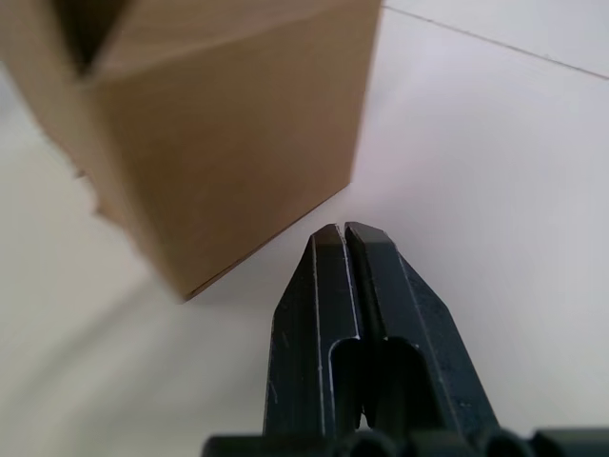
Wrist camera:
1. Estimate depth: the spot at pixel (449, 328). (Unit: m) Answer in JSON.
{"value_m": 0.062}
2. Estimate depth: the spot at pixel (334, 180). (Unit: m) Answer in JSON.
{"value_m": 0.119}
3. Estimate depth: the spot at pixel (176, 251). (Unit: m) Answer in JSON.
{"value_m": 0.086}
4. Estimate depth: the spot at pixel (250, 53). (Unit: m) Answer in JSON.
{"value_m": 0.067}
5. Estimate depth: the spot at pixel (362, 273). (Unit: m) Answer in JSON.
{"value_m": 0.069}
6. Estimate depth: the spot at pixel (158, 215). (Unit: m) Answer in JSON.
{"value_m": 0.075}
